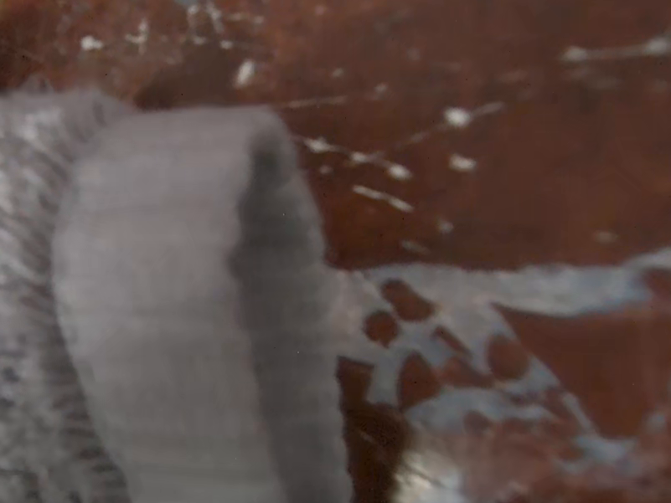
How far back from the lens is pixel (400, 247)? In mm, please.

Estimated at 87 mm.

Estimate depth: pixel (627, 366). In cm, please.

8.3 cm or so.

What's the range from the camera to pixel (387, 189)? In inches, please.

Pixel (387, 189) sits about 3.4 in away.

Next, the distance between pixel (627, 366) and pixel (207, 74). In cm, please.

Approximately 6.6 cm.

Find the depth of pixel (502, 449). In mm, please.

The depth is 89 mm.

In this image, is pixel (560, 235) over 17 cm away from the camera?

no

